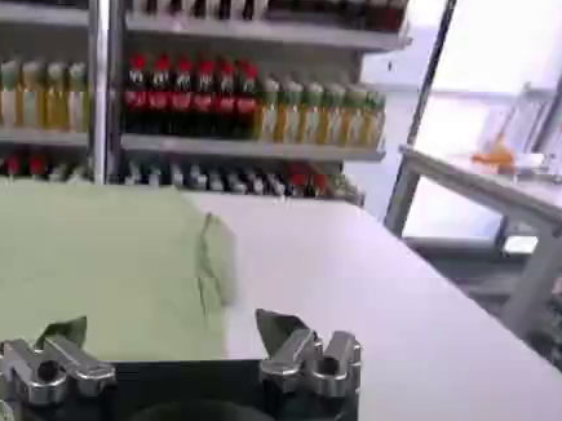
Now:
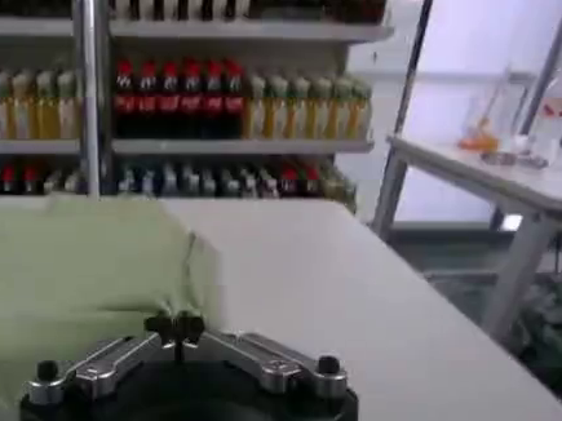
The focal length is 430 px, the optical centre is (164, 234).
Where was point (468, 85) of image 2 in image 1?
[484, 101]
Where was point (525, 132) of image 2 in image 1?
[537, 150]
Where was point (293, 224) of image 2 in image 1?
[311, 224]
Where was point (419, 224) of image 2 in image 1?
[425, 240]
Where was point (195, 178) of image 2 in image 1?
[203, 179]
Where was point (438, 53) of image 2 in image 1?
[455, 67]
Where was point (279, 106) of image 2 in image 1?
[291, 110]
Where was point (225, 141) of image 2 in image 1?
[235, 142]
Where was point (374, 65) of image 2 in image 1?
[389, 74]
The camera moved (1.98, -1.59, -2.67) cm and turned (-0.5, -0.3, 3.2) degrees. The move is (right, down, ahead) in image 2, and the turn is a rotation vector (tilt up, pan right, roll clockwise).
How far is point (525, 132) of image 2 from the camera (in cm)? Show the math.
In image 1: (537, 150)
Lens distortion: too large to triangulate
Estimated depth ~ 208.5 cm
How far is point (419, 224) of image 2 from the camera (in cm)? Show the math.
In image 1: (425, 240)
Lens distortion: small
Corrected for the turn = (425, 240) rotated by (0.5, 0.3, -3.2) degrees = (428, 222)
Parallax in x = 428 - 419 = 9 px, too small to triangulate
Estimated depth ~ 233.5 cm
